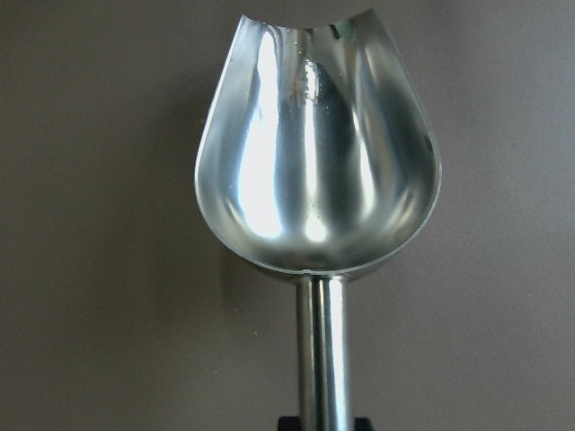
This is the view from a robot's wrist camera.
What distance separates the spot at pixel (219, 367) from the spot at pixel (538, 276)?
A) 29.3 cm
B) 10.3 cm
C) 17.4 cm
D) 49.5 cm
C
Which of the spot at pixel (538, 276) and the spot at pixel (369, 188) is at the greater distance from the camera?
A) the spot at pixel (369, 188)
B) the spot at pixel (538, 276)
B
Does the gap between the lens and the spot at pixel (223, 283) exceed 30 cm?
A) No
B) Yes
A
